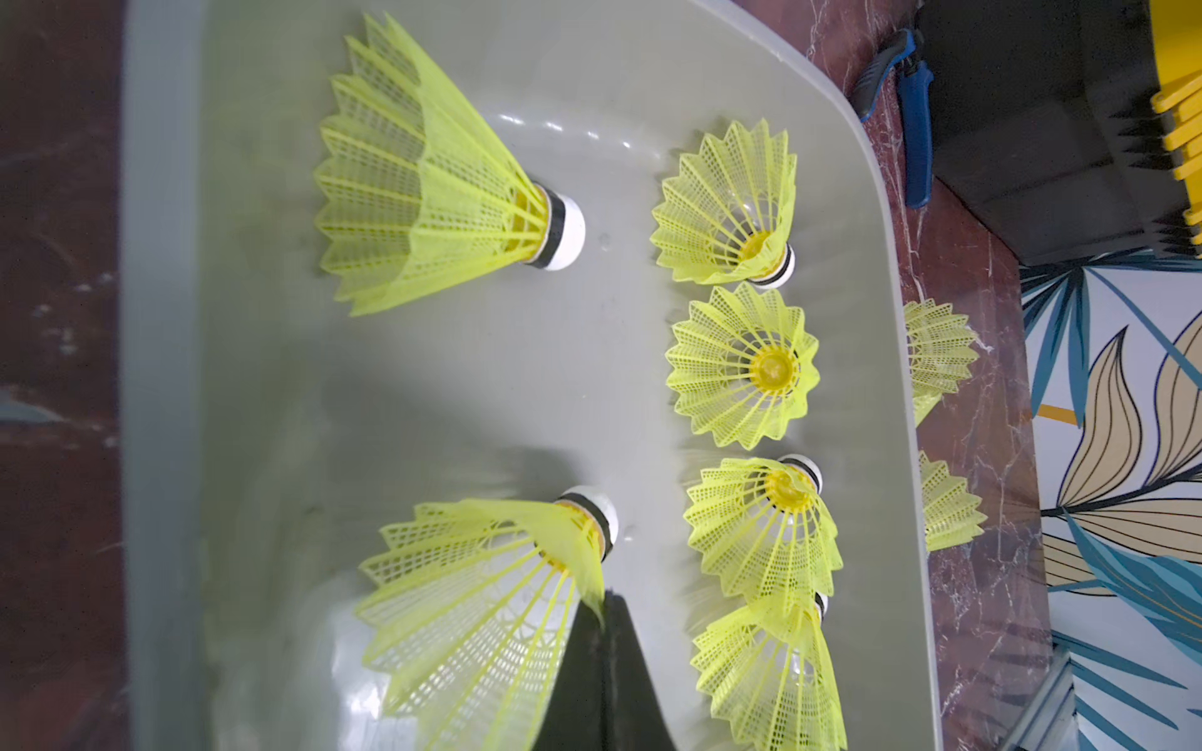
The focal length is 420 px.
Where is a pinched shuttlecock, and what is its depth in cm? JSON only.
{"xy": [724, 214], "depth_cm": 18.3}
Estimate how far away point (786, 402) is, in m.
0.17
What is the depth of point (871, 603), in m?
0.21
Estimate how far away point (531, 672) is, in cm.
11.2
